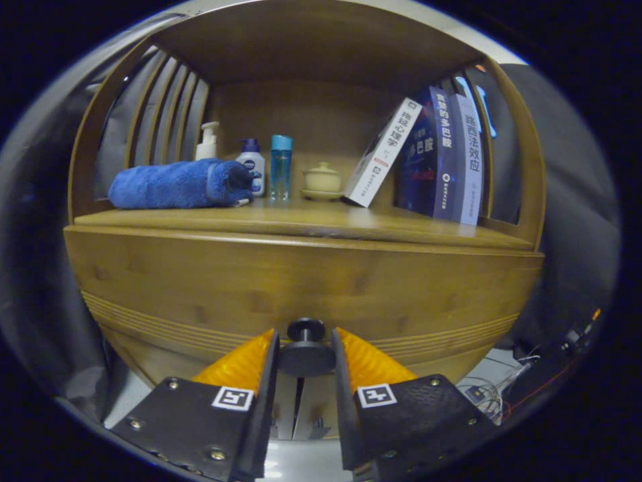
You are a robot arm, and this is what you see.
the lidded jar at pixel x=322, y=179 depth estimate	372mm
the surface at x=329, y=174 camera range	369mm
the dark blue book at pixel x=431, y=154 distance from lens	291mm
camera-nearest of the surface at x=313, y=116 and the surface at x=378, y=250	the surface at x=378, y=250
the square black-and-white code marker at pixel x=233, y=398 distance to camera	56mm
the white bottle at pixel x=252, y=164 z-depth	382mm
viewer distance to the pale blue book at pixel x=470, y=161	245mm
